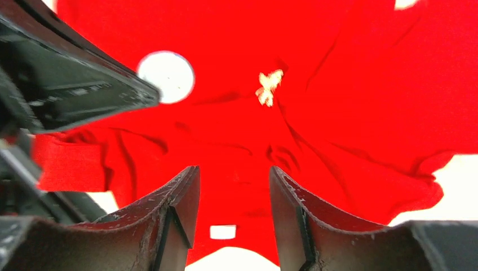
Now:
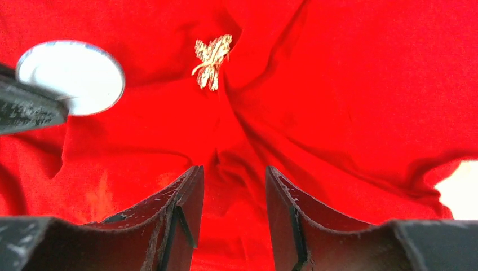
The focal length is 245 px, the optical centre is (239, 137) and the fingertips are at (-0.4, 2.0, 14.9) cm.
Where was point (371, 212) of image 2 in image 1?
[383, 190]
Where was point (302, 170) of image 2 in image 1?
[331, 159]
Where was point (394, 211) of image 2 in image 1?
[399, 188]
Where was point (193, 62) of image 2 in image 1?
[255, 87]
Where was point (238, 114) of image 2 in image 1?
[287, 121]
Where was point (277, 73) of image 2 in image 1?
[314, 95]
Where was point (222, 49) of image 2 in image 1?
[276, 79]
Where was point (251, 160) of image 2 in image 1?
[294, 151]
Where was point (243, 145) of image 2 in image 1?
[289, 141]
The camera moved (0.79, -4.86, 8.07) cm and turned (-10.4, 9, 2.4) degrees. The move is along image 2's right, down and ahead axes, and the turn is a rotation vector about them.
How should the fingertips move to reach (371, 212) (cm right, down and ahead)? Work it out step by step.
Same point in image 1: (383, 190)
Lens distortion: small
Without the rotation = (383, 190) rotated by (10.4, -9, -2.4) degrees = (334, 138)
Parallax in y = 138 - 212 = -74 px
Pixels from centre = 138 - 137 = 1 px
Depth = (focal length * move down - pixels from centre * move ahead) / parallax = (245 * (-4.86) - 1 * 8.07) / (-74) = (-1190.7 - 8.07) / (-74) = -1198.77 / (-74) = 16.2 cm
Right of the camera ~ 8.9 cm
Down from the camera ~ 5.0 cm
From the fingertips = (right, down, depth) - fingertips = (8.9, 5.0, 16.2) - (-0.4, 2.0, 14.9) = (9.3, 3.0, 1.3) cm
Would the fingertips close on that exact spot? no
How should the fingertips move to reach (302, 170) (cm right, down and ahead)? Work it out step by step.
Same point in image 1: (331, 159)
Lens distortion: small
Without the rotation = (331, 159) rotated by (10.4, -9, -2.4) degrees = (289, 111)
Parallax in y = 111 - 170 = -59 px
Pixels from centre = 111 - 137 = -26 px
Depth = (focal length * move down - pixels from centre * move ahead) / parallax = (245 * (-4.86) - (-26) * 8.07) / (-59) = (-1190.7 - (-209.82)) / (-59) = -980.88 / (-59) = 16.6 cm
Right of the camera = (x - centre x) * depth / focal length = (302 - 239) * 16.6 / 245 = 4.3 cm
Down from the camera = (y - centre y) * depth / focal length = (170 - 137) * 16.6 / 245 = 2.2 cm
From the fingertips = (right, down, depth) - fingertips = (4.3, 2.2, 16.6) - (-0.4, 2.0, 14.9) = (4.7, 0.2, 1.7) cm
Would the fingertips close on that exact spot? maybe
